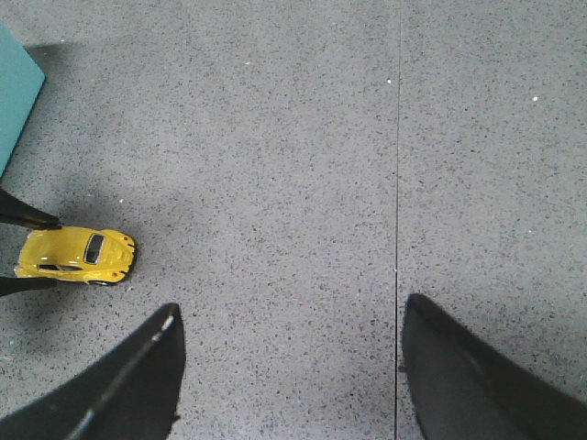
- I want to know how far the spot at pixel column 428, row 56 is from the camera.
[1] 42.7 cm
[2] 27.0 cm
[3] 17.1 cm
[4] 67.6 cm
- 1
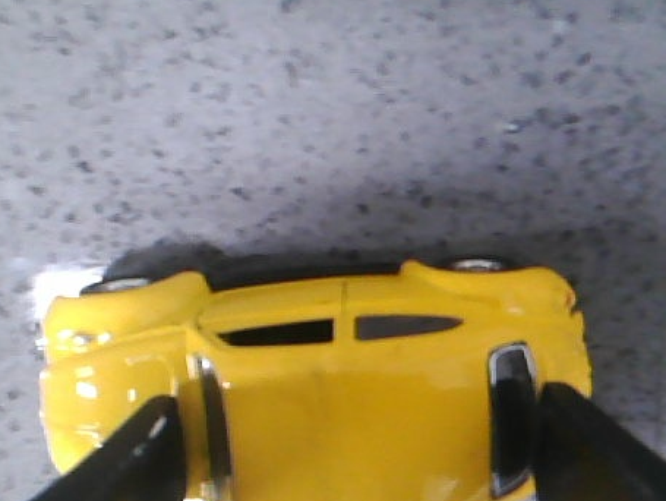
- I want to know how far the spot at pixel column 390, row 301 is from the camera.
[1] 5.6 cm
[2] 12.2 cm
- 2
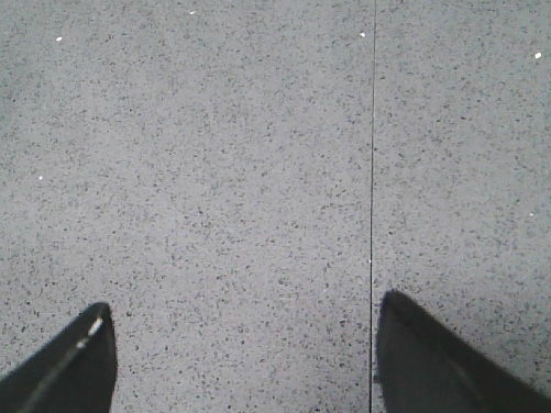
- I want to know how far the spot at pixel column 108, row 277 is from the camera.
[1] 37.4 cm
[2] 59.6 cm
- 1
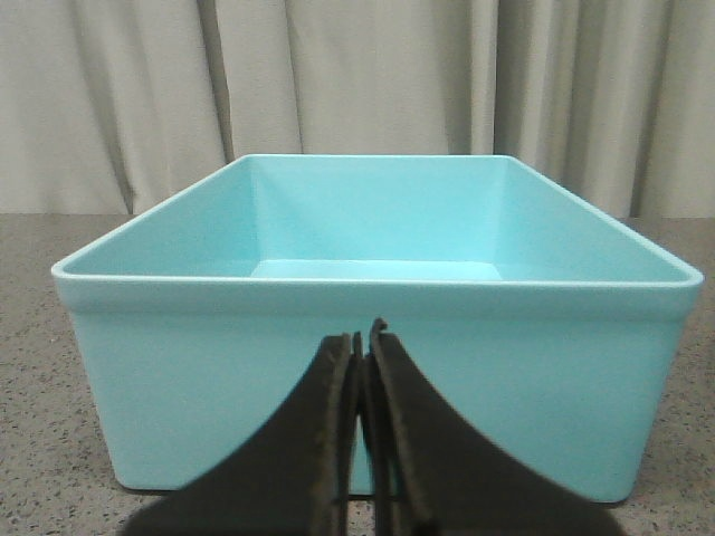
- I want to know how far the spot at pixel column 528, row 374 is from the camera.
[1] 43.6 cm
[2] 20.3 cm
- 2
